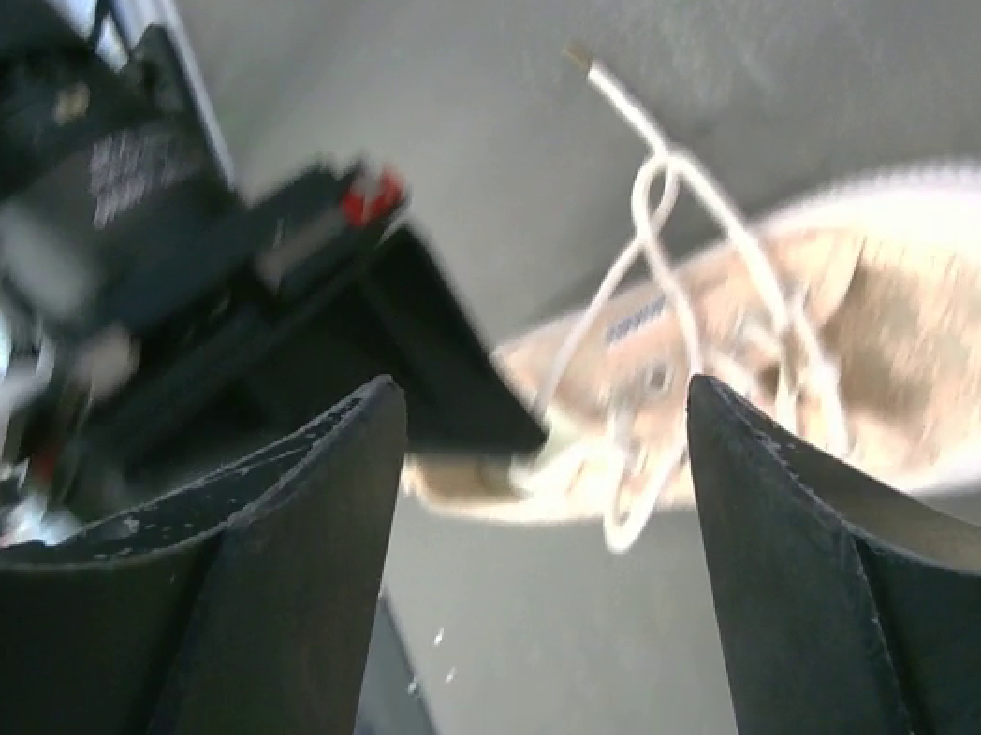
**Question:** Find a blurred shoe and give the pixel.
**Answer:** (938, 315)

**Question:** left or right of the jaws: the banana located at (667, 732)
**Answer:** I can't spot any banana.

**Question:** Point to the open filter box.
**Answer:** This image doesn't seem to have an open filter box in it.

